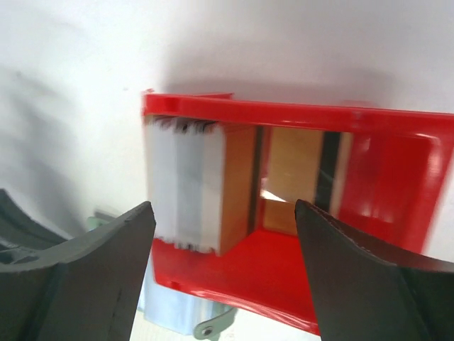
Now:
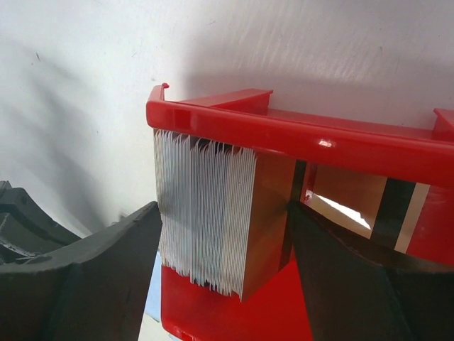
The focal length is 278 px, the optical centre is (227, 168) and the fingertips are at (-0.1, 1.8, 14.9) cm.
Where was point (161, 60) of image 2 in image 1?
[134, 74]
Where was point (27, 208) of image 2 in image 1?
[9, 206]
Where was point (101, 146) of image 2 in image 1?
[78, 150]
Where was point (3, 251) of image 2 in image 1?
out of view
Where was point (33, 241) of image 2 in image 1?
[15, 233]
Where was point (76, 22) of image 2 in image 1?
[56, 45]
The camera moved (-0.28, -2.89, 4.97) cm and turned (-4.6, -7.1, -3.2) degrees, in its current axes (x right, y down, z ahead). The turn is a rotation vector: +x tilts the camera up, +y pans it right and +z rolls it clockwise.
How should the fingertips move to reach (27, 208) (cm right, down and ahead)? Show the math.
Same point in image 1: (9, 206)
Lens distortion: small
Without the rotation = (9, 206) rotated by (4.6, 7.1, 3.2) degrees = (60, 171)
Shift in y = 171 − 208 = -37 px
Pixels from centre = 171 − 168 = 3 px
Depth = (focal length × move down − pixels from centre × move ahead) / shift = (278 × (-2.89) − 3 × 4.97) / (-37) = (-803.42 − 14.91) / (-37) = -818.33 / (-37) = 22.1 cm
Right of the camera ≈ -16.2 cm
Down from the camera ≈ 3.3 cm
From the fingertips = (right, down, depth) − fingertips = (-16.2, 3.3, 22.1) − (-0.1, 1.8, 14.9) = (-16.1, 1.5, 7.2) cm
Would the fingertips close on that exact spot? no
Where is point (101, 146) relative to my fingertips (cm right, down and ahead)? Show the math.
Same point in image 1: (78, 150)
Lens distortion: small
Without the rotation = (78, 150) rotated by (4.6, 7.1, 3.2) degrees = (120, 122)
Shift in y = 122 − 146 = -24 px
Pixels from centre = 122 − 168 = -46 px
Depth = (focal length × move down − pixels from centre × move ahead) / shift = (278 × (-2.89) − (-46) × 4.97) / (-24) = (-803.42 − (-228.62)) / (-24) = -574.8 / (-24) = 23.9 cm
Right of the camera = (x − centre x) × depth / focal length = (101 − 227) × 23.9 / 278 = -10.8 cm
Down from the camera = (y − centre y) × depth / focal length = (146 − 168) × 23.9 / 278 = -1.9 cm
From the fingertips = (right, down, depth) − fingertips = (-10.8, -1.9, 23.9) − (-0.1, 1.8, 14.9) = (-10.7, -3.7, 9.0) cm
Would the fingertips close on that exact spot? no
